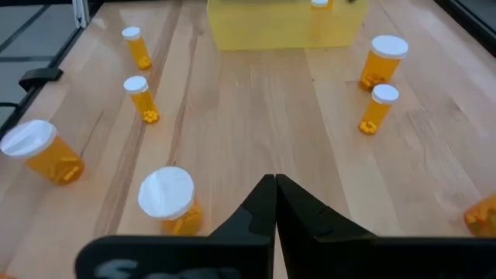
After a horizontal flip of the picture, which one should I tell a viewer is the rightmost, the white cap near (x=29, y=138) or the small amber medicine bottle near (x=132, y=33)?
the white cap
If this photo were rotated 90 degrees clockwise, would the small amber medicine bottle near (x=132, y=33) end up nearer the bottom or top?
top
